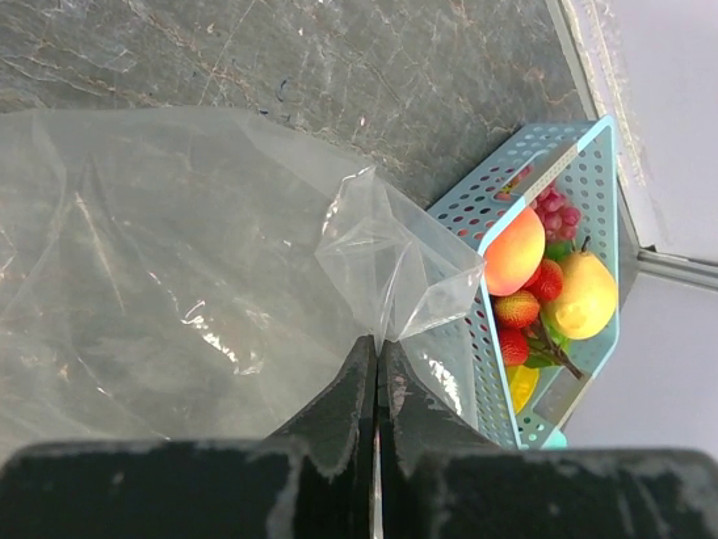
Query: Next: the spot at column 670, row 186 or the spot at column 617, row 87, which is closer to the camera?
(A) the spot at column 670, row 186
(B) the spot at column 617, row 87
Result: B
Query: In this picture, how far from the camera is the spot at column 45, row 286?
(A) 25 centimetres
(B) 13 centimetres
Result: A
Query: Compute the norm of the vector from the spot at column 670, row 186 to the spot at column 45, row 286.
(A) 13 centimetres
(B) 23 centimetres
(C) 42 centimetres
(D) 74 centimetres
Result: D
